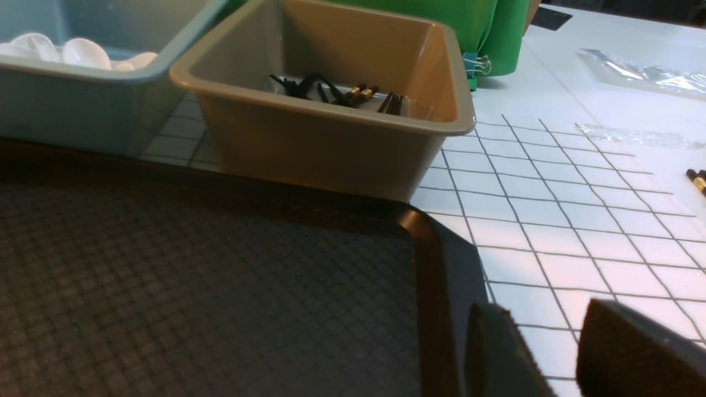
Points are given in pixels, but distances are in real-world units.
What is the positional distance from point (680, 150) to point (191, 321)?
612 millimetres

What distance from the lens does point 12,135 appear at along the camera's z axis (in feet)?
1.291

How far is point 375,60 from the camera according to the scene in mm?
604

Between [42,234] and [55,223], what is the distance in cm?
1.3

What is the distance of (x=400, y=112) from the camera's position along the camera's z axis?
1.927 ft

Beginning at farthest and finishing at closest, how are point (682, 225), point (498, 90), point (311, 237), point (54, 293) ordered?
point (498, 90) → point (682, 225) → point (311, 237) → point (54, 293)

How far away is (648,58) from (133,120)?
934 mm

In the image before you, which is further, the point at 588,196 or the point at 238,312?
the point at 588,196

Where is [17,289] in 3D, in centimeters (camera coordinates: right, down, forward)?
(-19.8, 4.7, 28.8)

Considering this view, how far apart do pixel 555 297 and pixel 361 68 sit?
367 mm

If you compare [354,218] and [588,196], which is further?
[588,196]

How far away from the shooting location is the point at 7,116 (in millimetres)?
376

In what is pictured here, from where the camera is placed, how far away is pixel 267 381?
262mm

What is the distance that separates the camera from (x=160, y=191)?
0.384 meters

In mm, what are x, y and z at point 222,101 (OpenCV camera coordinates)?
(-101, -76, 359)

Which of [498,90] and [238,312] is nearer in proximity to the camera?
[238,312]

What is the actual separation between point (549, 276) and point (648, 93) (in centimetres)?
55.0

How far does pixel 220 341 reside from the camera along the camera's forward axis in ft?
0.913

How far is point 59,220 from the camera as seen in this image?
341 mm

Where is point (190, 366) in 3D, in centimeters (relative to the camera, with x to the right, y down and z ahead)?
(-9.0, 8.3, 26.2)

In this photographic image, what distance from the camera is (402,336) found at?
301mm

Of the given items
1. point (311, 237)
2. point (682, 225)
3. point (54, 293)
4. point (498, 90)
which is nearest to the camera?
point (54, 293)

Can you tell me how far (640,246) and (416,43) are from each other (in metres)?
0.327
